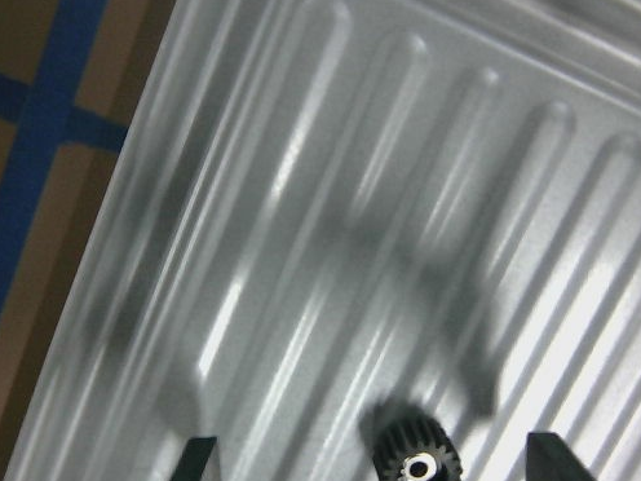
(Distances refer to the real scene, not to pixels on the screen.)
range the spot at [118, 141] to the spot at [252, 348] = 60 mm
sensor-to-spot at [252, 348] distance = 154 mm
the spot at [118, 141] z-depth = 143 mm
